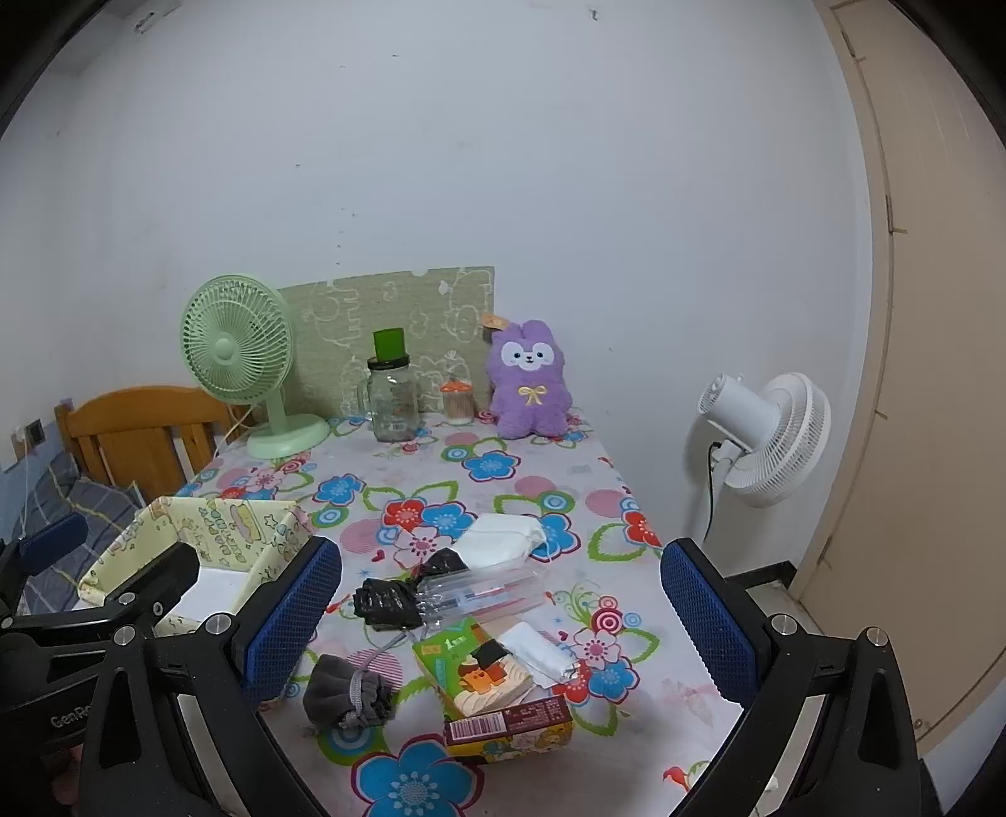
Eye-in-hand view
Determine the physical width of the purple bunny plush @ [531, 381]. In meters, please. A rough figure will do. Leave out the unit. 0.13
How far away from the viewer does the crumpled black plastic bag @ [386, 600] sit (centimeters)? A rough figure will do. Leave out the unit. 28
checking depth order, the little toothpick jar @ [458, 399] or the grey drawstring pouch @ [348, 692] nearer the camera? grey drawstring pouch
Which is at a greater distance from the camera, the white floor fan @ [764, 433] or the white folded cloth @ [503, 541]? white floor fan
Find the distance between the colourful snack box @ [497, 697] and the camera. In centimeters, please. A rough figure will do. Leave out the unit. 20
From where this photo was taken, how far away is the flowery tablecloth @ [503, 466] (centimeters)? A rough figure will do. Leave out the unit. 56
